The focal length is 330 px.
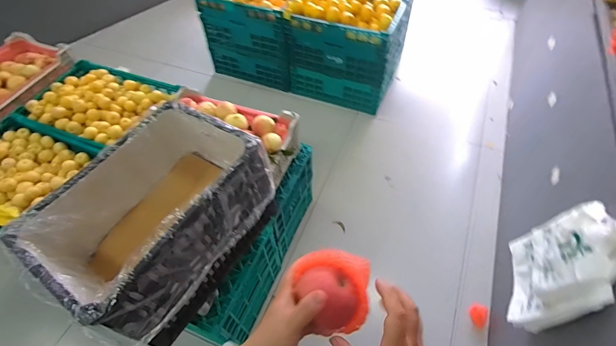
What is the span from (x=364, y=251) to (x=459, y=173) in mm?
670

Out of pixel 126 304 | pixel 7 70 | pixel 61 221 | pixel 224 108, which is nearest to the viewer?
pixel 126 304

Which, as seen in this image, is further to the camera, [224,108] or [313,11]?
[313,11]

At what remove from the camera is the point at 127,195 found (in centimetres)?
88.8

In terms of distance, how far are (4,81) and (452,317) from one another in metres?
2.263

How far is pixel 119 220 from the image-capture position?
89.5 centimetres

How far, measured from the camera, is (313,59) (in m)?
1.792

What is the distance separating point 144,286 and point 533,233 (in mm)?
1031

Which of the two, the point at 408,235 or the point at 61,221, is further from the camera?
the point at 408,235

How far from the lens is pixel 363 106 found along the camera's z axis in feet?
6.261

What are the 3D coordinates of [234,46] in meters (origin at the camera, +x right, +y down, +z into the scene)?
(-0.454, -0.779, 2.040)

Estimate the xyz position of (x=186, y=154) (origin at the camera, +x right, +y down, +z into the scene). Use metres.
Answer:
(-0.353, -0.055, 0.958)

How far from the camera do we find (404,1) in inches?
66.13

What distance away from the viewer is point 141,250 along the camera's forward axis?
2.015 ft

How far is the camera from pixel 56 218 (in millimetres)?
751

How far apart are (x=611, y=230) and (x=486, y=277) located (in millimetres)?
693

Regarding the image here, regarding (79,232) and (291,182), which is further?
(291,182)

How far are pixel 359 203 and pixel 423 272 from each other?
0.430 meters

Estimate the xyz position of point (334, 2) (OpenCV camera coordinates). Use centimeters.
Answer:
(13.8, -87.2, 169.6)

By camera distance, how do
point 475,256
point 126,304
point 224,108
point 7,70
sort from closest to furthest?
1. point 126,304
2. point 224,108
3. point 475,256
4. point 7,70

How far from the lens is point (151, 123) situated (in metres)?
0.856

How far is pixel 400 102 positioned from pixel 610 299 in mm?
1547

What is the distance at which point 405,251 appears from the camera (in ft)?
4.863
